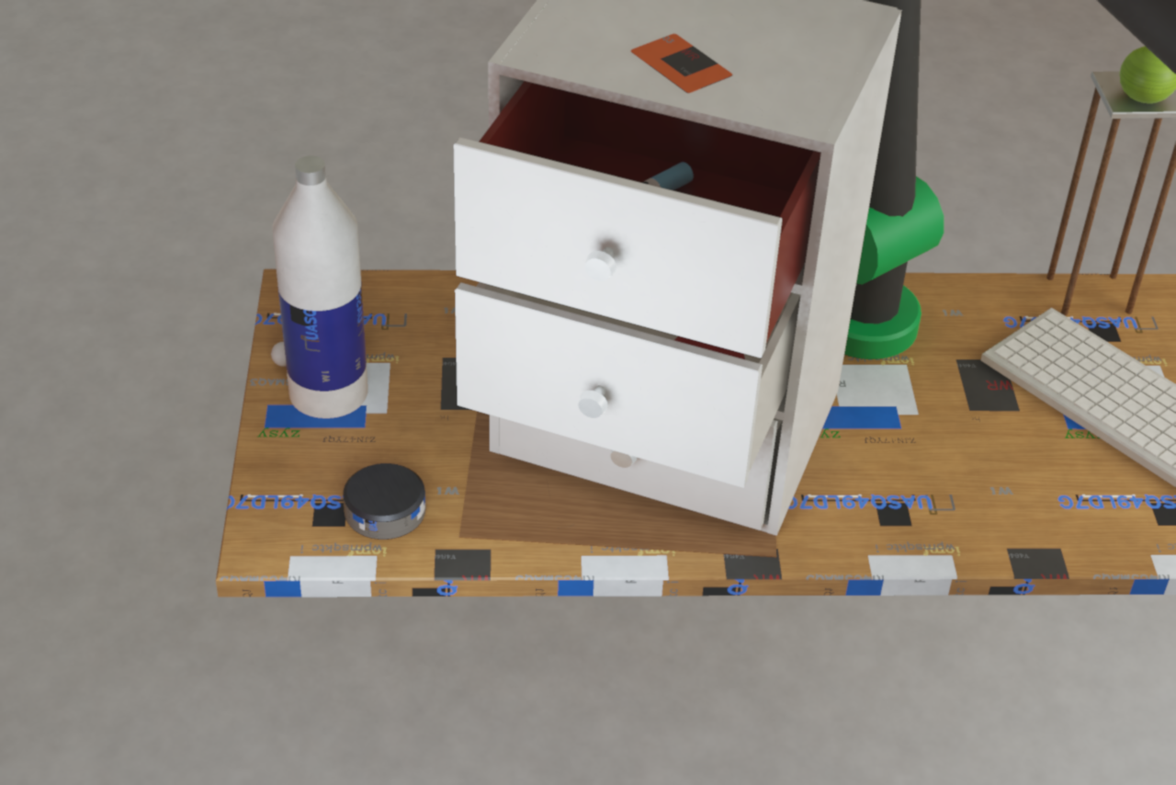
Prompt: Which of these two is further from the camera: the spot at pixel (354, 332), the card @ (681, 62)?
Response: The spot at pixel (354, 332)

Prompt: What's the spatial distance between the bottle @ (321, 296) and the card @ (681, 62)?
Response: Approximately 0.48 metres

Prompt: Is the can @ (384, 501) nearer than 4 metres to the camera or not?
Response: Yes

